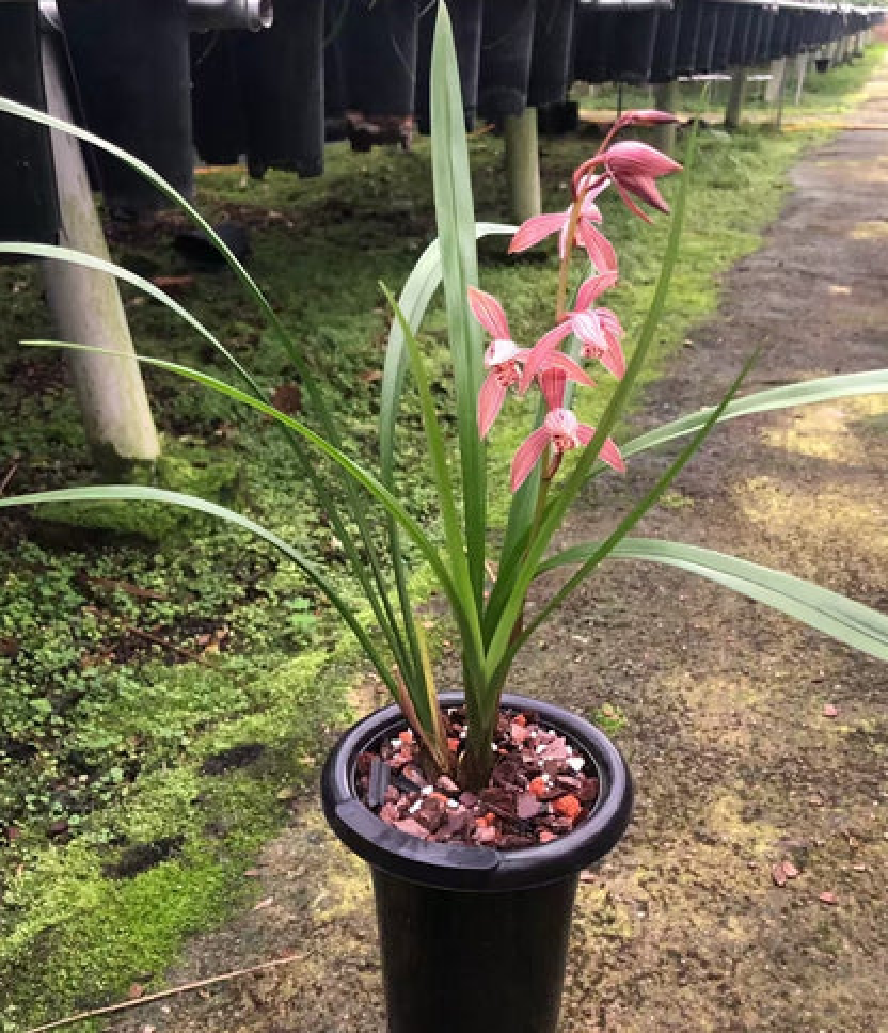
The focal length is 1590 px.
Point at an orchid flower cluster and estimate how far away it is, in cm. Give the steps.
Pixel: (583, 316)
Opposite edges: (515, 487), (635, 112)
Apparent size = √((635 − 515)² + (487 − 112)²) = 394 px
Actual size ≈ 19.8 cm
Depth = focal length × actual size / apparent size = 1590 × 19.8 / 394 = 79.9 cm
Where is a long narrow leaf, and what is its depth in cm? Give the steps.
Pixel: (460, 282)
Opposite edges: (442, 5), (481, 602)
Apparent size = √((481 − 442)² + (602 − 5)²) = 598 px
Actual size ≈ 33.4 cm
Depth = focal length × actual size / apparent size = 1590 × 33.4 / 598 = 88.8 cm
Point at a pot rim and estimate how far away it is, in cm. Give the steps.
Pixel: (460, 854)
Opposite edges: (325, 812), (630, 814)
Apparent size = √((630 − 325)² + (814 − 812)²) = 305 px
Actual size ≈ 16.7 cm
Depth = focal length × actual size / apparent size = 1590 × 16.7 / 305 = 87.1 cm
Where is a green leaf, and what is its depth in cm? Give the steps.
Pixel: (590, 451)
Opposite edges: (492, 681), (692, 135)
Apparent size = √((692 − 492)² + (681 − 135)²) = 581 px
Actual size ≈ 31.5 cm
Depth = focal length × actual size / apparent size = 1590 × 31.5 / 581 = 86.2 cm
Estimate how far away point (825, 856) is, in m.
1.211
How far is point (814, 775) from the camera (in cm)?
130.6
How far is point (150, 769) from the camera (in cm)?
128.0
